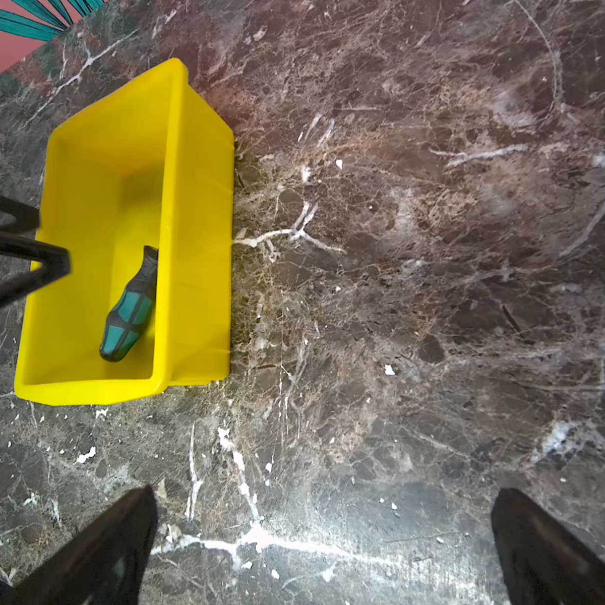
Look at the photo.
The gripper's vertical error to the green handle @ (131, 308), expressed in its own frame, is 0.04 m down.
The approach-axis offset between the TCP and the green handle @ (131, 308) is 0.20 m.
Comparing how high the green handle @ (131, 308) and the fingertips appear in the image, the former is higher.
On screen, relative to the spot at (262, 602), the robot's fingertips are higher.
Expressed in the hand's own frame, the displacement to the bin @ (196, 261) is 0.09 m to the left, 0.00 m up and 0.18 m forward.
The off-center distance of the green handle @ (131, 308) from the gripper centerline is 0.17 m to the left.
